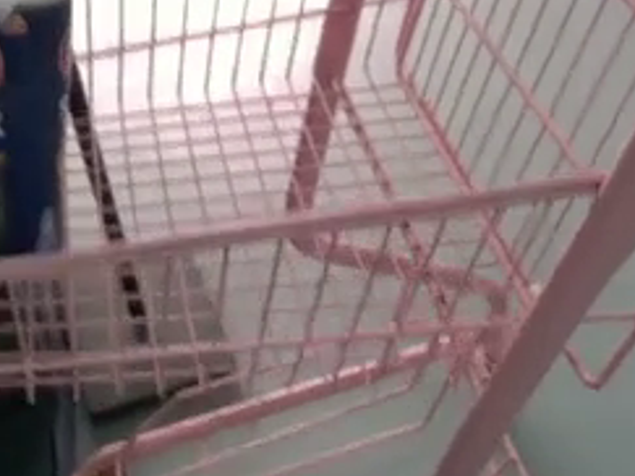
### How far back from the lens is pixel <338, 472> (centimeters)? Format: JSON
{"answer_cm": 111.3}

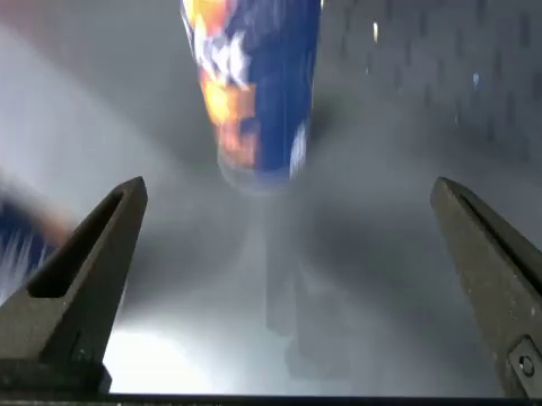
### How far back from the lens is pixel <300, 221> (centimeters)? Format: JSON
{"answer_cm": 24.8}

